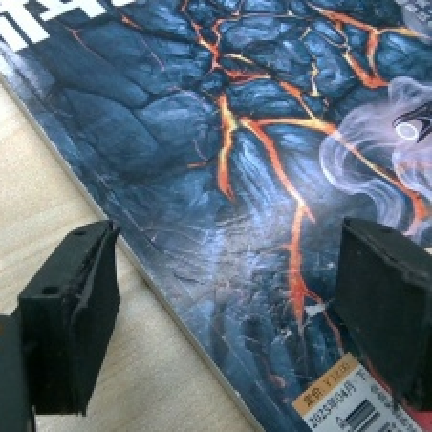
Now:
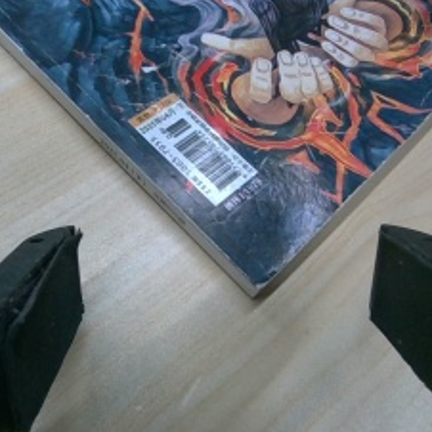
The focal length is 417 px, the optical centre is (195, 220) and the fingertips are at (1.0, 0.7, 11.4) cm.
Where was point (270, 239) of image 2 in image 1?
out of view
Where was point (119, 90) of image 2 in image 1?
[278, 349]
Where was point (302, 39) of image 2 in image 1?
out of view
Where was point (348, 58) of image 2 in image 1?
out of view
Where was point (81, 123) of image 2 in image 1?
[232, 397]
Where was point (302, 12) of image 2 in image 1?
out of view
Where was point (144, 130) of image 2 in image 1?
[315, 422]
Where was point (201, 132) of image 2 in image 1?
[395, 425]
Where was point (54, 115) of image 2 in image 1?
[190, 369]
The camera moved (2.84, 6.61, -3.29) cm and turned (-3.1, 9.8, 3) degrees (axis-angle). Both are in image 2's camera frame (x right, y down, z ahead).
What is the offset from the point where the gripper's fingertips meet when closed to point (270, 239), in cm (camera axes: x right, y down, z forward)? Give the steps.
Same point in image 1: out of view, so can't triangulate
Estimated depth: about 12.0 cm
Right of the camera = (x - centre x) * depth / focal length = (270 - 195) * 12.0 / 417 = 2.2 cm
Down from the camera = (y - centre y) * depth / focal length = (239 - 220) * 12.0 / 417 = 0.5 cm
From the fingertips = (right, down, depth) - fingertips = (2.2, 0.5, 12.0) - (1.0, 0.7, 11.4) = (1.2, -0.2, 0.6) cm
If I closed now, would that point be between the fingertips? maybe
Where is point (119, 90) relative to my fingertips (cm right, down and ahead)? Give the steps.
Same point in image 1: (278, 349)
Lens distortion: small
Corrected for the turn = (278, 349) rotated by (3.1, -9.8, -3) degrees = (211, 320)
Disparity in y = 320 - 90 = 230 px
Pixels from centre = 320 - 220 = 100 px
Depth = (focal length * move down - pixels from centre * move ahead) / disparity = (417 * 6.61 - 100 * (-3.29)) / 230 = (2756.37 - (-329)) / 230 = 3085.37 / 230 = 13.4 cm
Right of the camera = (x - centre x) * depth / focal length = (119 - 195) * 13.4 / 417 = -2.4 cm
Down from the camera = (y - centre y) * depth / focal length = (90 - 220) * 13.4 / 417 = -4.2 cm
From the fingertips = (right, down, depth) - fingertips = (-2.4, -4.2, 13.4) - (1.0, 0.7, 11.4) = (-3.4, -4.9, 2.0) cm
If I closed now, would that point be between the fingertips? no
